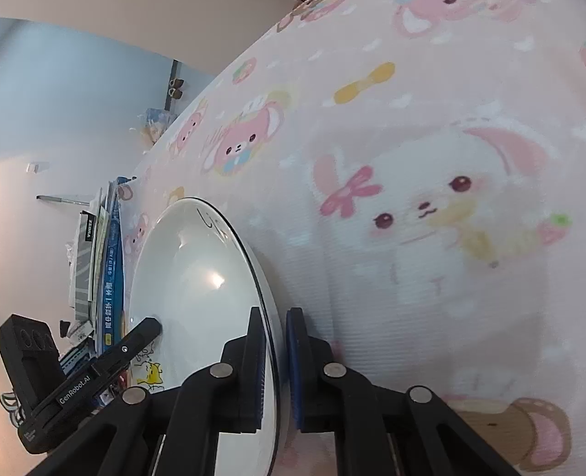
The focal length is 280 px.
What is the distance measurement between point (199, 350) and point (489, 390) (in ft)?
0.58

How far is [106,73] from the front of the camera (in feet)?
6.86

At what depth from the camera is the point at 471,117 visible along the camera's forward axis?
0.266 feet

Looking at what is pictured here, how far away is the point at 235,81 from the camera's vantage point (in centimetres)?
20.3

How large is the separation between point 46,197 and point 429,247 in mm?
2468

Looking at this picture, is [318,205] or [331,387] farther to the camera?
[318,205]

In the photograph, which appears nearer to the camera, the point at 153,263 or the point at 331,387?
the point at 331,387

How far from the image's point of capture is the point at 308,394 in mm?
71

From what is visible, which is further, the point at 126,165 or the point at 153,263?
the point at 126,165

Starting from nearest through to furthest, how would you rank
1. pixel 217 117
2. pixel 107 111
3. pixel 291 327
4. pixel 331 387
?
pixel 331 387
pixel 291 327
pixel 217 117
pixel 107 111

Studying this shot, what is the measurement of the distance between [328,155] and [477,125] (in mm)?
69

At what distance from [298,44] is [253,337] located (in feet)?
0.57

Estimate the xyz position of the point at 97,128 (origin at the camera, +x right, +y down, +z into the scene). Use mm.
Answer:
(-1776, -1026, 1990)

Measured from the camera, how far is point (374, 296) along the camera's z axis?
4.03 inches

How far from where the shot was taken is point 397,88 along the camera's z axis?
0.10 meters

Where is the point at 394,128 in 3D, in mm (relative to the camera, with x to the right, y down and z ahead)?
(42, -44, 104)

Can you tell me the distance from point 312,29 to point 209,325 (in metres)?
0.21

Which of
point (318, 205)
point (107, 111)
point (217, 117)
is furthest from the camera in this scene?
point (107, 111)

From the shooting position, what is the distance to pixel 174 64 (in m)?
2.80

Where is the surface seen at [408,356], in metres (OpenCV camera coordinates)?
(0.042, 0.042, 0.088)

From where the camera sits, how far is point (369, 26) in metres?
0.12

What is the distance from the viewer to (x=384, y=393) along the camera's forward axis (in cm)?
7.1

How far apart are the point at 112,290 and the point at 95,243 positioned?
8.2 cm
